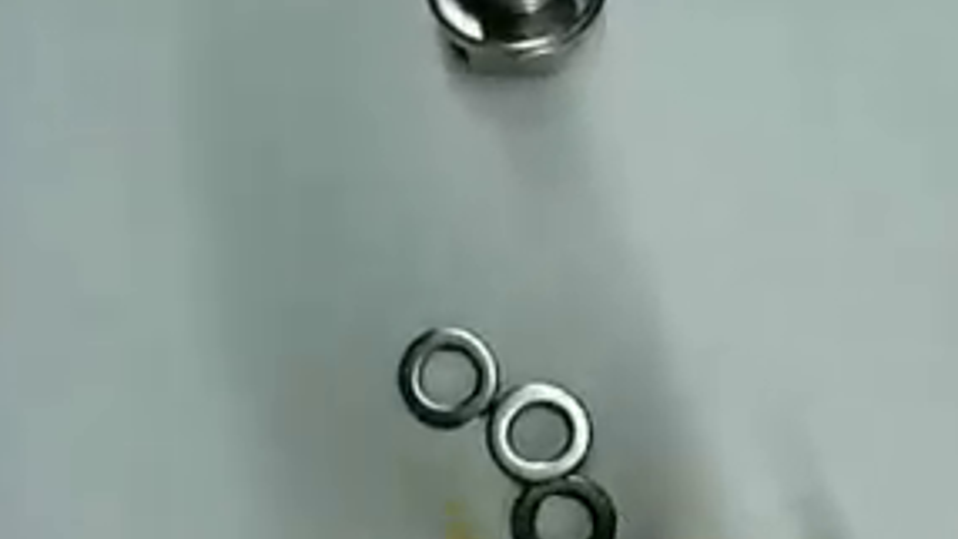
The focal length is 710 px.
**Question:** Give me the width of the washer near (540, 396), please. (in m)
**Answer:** Around 0.018 meters.

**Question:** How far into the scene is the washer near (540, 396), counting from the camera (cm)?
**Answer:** Around 13.0 centimeters.

